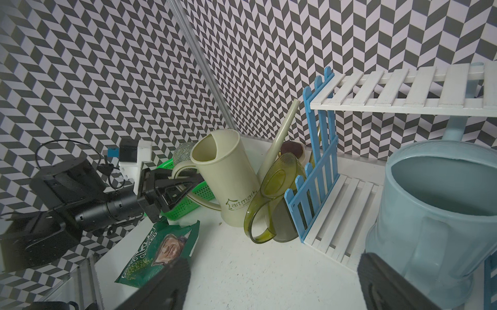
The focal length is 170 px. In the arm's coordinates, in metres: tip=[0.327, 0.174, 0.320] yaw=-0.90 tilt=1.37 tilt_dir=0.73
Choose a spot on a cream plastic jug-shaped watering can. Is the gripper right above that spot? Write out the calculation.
Cream plastic jug-shaped watering can: pixel (226, 182)
Going straight down, the gripper lands: below the picture
Gap right in the picture ≈ -0.094 m
Gap up in the picture ≈ 0.183 m
Picture right, in the arm's axes = (cos(yaw), sin(yaw)) = (cos(-0.90), sin(-0.90)) = (0.622, -0.783)
Picture up, in the arm's axes = (-sin(yaw), cos(yaw)) = (0.783, 0.622)
Move = gap right × picture right + gap up × picture up = -0.094 × (0.622, -0.783) + 0.183 × (0.783, 0.622) = (0.085, 0.187) m
New position = tip + move = (0.327, 0.174) + (0.085, 0.187) = (0.412, 0.361) m
Length of the move = √(0.085² + 0.187²) = 0.205 m
Lined up (within 0.02 m)? 0.205 ≥ 0.02, so no
